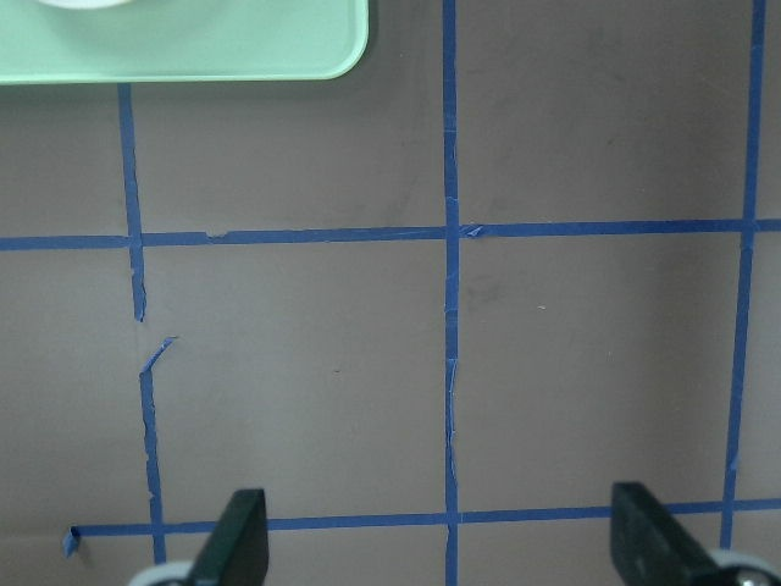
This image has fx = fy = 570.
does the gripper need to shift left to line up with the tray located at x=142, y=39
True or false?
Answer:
true
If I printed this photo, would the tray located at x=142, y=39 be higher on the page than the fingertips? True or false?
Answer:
true
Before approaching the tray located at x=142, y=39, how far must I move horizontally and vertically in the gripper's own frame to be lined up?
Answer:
0.196 m left; 0.215 m up
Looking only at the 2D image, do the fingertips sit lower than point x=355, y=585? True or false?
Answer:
false
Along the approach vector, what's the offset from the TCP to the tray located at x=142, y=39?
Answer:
0.270 m
